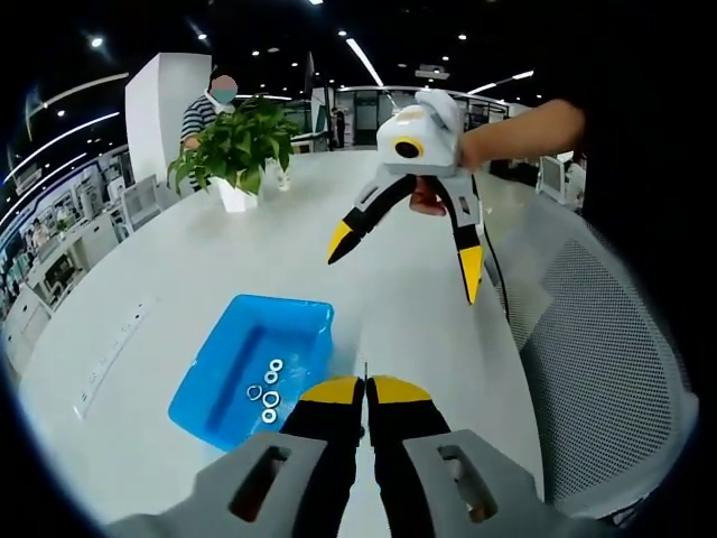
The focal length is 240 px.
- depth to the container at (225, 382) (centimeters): 20.1
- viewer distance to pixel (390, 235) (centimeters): 46.6
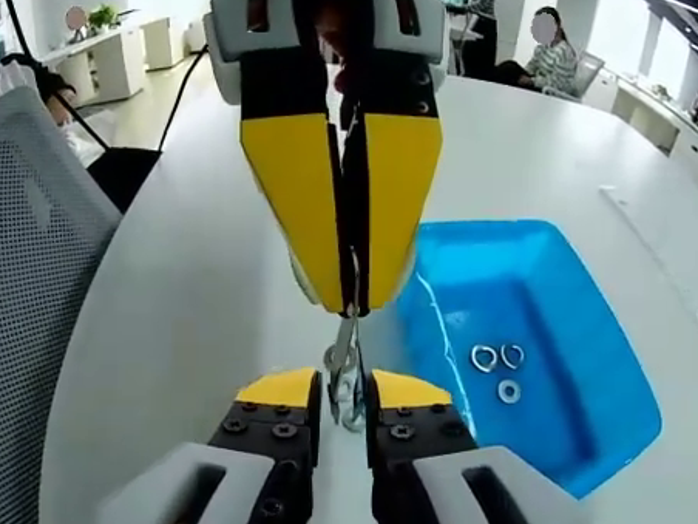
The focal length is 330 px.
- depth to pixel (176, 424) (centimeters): 14.2
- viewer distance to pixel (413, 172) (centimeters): 7.5
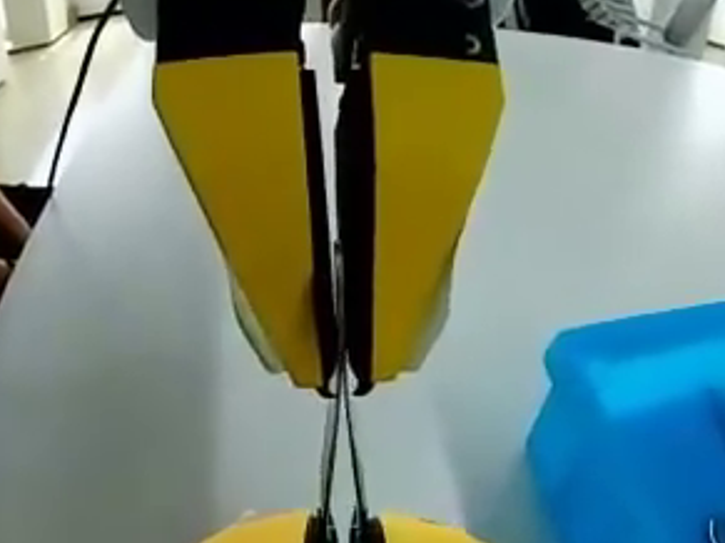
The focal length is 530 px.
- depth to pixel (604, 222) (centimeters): 29.6
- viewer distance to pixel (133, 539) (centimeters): 14.2
